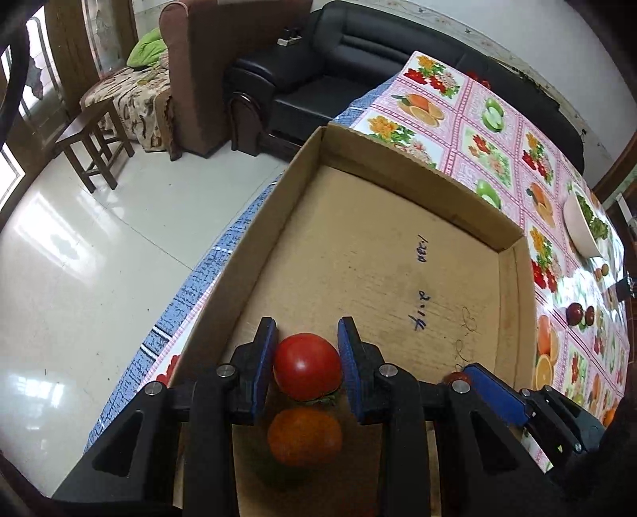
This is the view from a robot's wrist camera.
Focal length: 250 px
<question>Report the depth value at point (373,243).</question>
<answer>15.6 cm</answer>
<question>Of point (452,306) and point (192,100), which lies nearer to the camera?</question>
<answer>point (452,306)</answer>
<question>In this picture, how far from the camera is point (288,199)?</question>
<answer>14.5 cm</answer>
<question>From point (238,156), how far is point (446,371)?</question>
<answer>132.2 cm</answer>
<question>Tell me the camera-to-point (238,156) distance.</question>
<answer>119.3 cm</answer>
